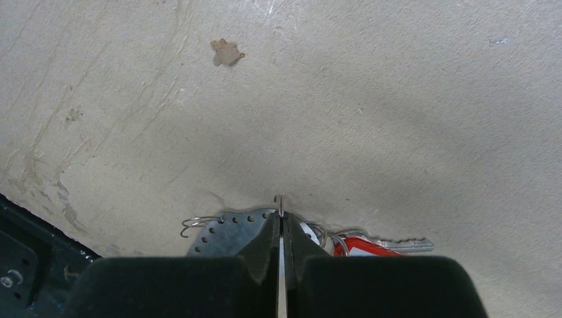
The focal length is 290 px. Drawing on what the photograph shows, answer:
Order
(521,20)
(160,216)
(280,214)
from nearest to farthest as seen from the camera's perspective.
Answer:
(521,20) → (280,214) → (160,216)

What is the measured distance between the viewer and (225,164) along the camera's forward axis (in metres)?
0.162

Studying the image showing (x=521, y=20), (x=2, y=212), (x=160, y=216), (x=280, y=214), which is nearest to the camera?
(x=521, y=20)

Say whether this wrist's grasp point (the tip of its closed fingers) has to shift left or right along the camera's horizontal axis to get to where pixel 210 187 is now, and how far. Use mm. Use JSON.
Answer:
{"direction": "left", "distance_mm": 42}

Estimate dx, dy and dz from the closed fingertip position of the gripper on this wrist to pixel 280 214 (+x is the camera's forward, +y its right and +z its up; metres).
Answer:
(0.018, -0.001, 0.006)

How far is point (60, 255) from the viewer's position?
21.1 centimetres

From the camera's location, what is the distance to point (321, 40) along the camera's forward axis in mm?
132

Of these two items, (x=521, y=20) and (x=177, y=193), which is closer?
(x=521, y=20)

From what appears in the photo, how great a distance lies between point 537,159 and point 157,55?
0.191 meters

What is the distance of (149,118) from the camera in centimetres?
16.3

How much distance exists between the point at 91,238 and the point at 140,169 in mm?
77

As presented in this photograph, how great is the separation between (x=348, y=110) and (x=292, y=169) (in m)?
0.042

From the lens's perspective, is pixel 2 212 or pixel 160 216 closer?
pixel 160 216

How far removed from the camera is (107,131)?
171 mm

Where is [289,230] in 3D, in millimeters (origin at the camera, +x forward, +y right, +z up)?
(116, 1, -27)

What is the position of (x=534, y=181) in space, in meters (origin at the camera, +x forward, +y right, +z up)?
(0.133, 0.116, -0.009)

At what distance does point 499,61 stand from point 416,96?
0.035 meters

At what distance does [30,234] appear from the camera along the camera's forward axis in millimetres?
209

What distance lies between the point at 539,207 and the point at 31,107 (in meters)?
0.287

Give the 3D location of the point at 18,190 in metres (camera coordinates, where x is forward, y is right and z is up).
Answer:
(0.202, -0.190, -0.020)

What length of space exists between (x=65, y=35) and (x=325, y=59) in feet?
0.470

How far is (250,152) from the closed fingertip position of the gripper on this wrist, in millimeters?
46

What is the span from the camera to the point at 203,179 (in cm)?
16.9

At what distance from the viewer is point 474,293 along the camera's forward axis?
3.1 centimetres

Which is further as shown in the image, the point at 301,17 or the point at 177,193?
the point at 177,193

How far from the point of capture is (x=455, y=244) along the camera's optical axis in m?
0.150

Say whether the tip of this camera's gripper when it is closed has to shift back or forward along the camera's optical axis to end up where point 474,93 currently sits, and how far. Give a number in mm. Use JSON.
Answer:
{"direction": "back", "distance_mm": 20}
